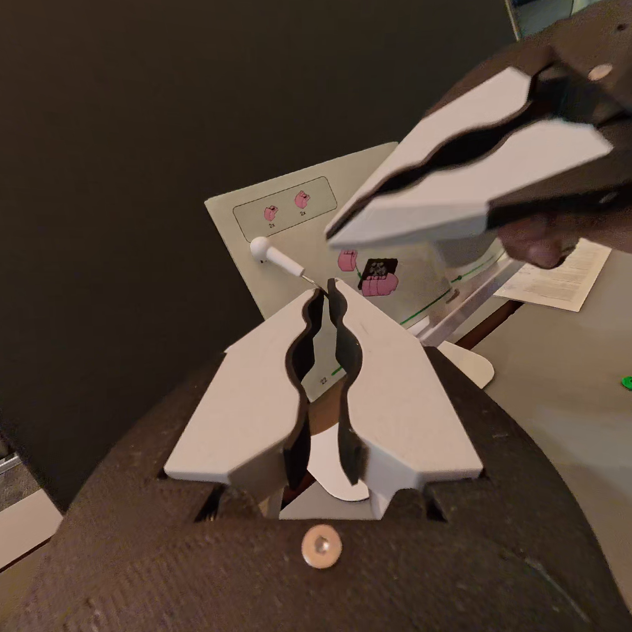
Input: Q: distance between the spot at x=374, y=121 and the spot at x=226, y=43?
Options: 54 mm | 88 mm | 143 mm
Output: 88 mm
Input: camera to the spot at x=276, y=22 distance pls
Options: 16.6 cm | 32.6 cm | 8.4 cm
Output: 16.6 cm
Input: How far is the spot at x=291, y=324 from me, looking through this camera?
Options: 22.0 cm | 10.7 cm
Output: 10.7 cm
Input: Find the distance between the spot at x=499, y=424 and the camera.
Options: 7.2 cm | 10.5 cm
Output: 7.2 cm
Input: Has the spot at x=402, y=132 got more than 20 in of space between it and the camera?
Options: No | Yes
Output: No
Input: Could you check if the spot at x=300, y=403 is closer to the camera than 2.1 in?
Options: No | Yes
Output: No
